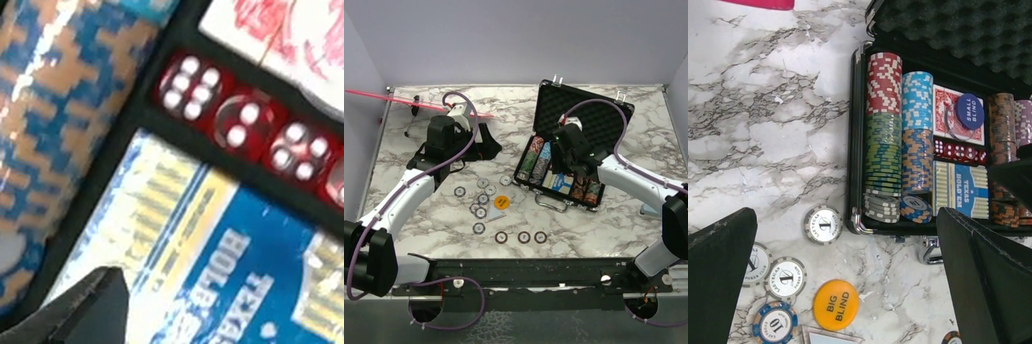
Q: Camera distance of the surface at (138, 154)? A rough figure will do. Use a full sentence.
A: Relative to the camera, the surface at (138, 154) sits at a depth of 211 millimeters.
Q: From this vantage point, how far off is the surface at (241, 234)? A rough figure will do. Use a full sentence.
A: Measured from the camera, the surface at (241, 234) is 209 millimeters away.
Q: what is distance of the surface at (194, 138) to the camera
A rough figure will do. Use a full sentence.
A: From the lens, the surface at (194, 138) is about 211 millimeters away.
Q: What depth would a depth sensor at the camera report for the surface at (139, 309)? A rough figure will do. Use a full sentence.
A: Along the camera's viewing axis, the surface at (139, 309) is 216 millimeters out.
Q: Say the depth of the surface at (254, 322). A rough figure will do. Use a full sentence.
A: Measured from the camera, the surface at (254, 322) is 211 millimeters away.
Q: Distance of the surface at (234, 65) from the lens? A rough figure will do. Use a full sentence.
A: The surface at (234, 65) sits 207 millimeters from the camera.
